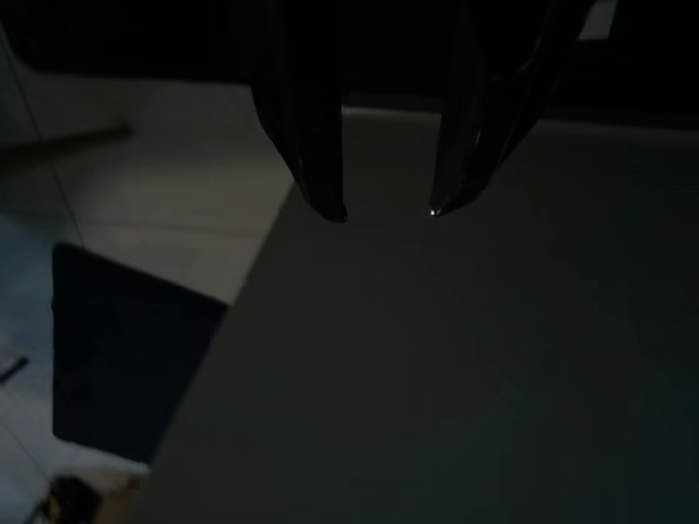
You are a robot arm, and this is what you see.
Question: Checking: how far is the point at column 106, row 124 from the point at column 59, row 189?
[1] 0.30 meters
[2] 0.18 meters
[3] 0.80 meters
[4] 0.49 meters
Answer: 2

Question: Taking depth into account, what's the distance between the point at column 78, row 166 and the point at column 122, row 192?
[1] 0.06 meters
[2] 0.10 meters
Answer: 2

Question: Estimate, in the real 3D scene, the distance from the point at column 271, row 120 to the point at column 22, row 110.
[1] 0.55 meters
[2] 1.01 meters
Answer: 2

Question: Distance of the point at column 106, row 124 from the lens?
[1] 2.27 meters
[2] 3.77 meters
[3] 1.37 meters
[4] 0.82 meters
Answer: 4

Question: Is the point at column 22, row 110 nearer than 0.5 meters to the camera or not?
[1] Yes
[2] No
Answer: 2

